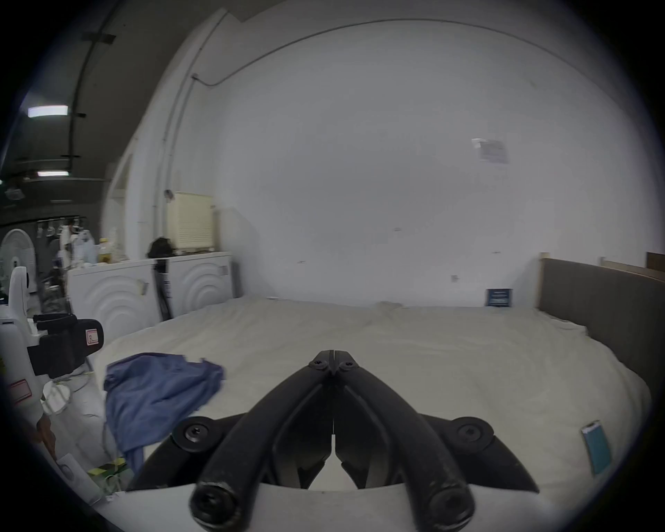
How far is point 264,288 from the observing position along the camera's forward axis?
149.4cm

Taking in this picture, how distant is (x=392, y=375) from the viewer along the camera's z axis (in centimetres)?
47.7

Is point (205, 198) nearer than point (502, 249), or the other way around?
point (502, 249)

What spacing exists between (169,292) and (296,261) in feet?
2.882

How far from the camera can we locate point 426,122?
935 mm

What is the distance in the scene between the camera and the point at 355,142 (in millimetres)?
1114

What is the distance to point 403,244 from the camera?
109.0 cm

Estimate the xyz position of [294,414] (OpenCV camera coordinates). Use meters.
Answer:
(-0.014, 0.054, 0.058)

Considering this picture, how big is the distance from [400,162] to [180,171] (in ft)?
7.223

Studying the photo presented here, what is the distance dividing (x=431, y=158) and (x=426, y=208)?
0.320 metres

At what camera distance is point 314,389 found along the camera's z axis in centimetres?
7.5

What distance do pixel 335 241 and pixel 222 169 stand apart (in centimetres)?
136.8

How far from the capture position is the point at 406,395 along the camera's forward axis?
1.287ft

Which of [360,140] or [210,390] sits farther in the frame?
[360,140]

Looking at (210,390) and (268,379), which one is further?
(268,379)

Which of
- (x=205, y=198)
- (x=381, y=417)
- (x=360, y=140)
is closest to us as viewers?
(x=381, y=417)

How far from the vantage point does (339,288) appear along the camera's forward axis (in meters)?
1.258

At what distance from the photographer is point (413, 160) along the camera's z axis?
100.8 cm

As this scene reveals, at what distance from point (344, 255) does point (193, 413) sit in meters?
1.092

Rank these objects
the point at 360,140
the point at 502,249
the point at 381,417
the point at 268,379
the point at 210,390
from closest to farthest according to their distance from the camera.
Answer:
the point at 381,417 < the point at 210,390 < the point at 268,379 < the point at 502,249 < the point at 360,140

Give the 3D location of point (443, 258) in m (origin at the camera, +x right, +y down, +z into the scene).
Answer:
(0.638, -0.041, 1.014)

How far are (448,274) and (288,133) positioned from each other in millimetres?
1498

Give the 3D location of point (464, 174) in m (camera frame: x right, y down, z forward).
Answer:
(0.779, -0.540, 0.906)
